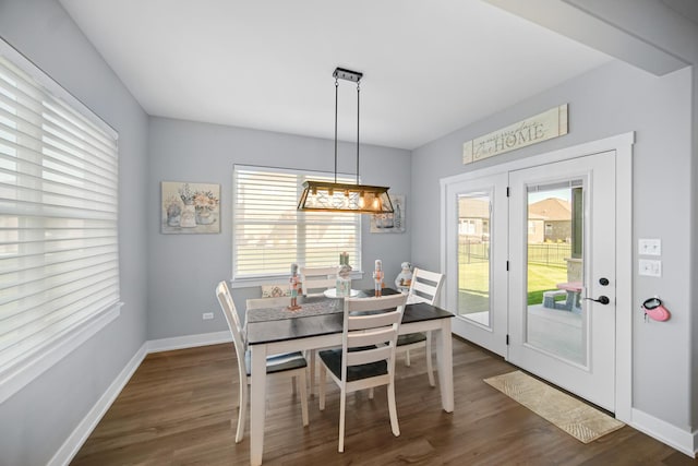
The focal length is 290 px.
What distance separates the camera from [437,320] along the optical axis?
2.27 metres

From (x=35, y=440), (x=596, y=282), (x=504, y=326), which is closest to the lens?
(x=35, y=440)

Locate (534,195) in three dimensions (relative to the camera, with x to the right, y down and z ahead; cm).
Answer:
(182, -36, 284)

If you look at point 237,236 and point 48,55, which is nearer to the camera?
point 48,55

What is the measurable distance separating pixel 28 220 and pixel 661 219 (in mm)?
3811

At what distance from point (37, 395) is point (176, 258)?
2.08 metres

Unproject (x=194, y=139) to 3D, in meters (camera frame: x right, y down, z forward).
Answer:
(-1.87, -1.14, 3.52)

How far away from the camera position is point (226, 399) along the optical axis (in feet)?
7.97

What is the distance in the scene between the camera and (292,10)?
1.75m

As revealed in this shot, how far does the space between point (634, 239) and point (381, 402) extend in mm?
2273

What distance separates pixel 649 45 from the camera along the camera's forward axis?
64.2 inches

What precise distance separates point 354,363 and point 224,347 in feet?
7.57

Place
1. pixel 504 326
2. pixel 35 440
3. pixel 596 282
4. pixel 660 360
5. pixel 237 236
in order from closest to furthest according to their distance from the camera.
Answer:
pixel 35 440 < pixel 660 360 < pixel 596 282 < pixel 504 326 < pixel 237 236

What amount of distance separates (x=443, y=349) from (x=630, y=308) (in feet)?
4.54

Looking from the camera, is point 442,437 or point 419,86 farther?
point 419,86

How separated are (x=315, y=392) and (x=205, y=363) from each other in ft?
4.39

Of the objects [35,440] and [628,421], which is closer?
[35,440]

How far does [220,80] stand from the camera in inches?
101

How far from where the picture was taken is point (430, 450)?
1.87 metres

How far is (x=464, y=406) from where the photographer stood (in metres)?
2.34

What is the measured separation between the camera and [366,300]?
1.75 m

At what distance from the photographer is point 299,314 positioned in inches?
89.2

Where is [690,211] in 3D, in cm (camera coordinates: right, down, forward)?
(216, -14, 183)
